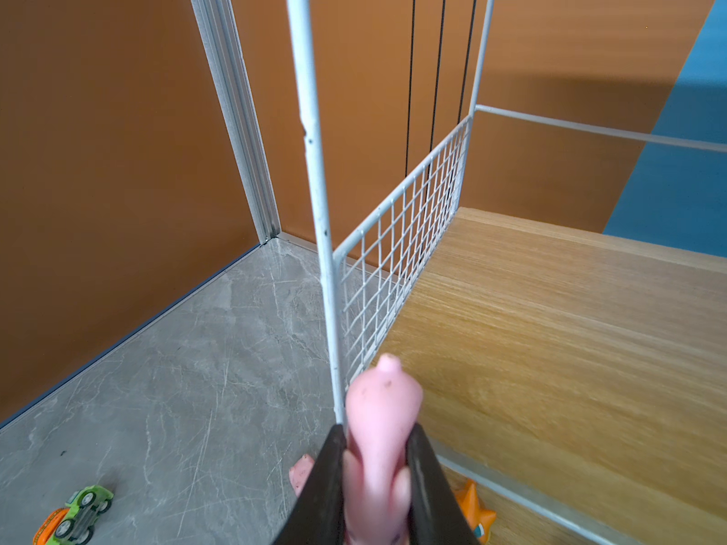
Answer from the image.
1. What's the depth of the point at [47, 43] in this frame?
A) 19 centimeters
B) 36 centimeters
B
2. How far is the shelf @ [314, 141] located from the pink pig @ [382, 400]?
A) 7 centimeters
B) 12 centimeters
A
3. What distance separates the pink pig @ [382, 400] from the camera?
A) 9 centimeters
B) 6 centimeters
A
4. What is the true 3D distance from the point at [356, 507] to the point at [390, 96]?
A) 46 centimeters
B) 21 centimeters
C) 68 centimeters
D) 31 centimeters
A
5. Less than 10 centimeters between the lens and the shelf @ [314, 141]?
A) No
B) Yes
B
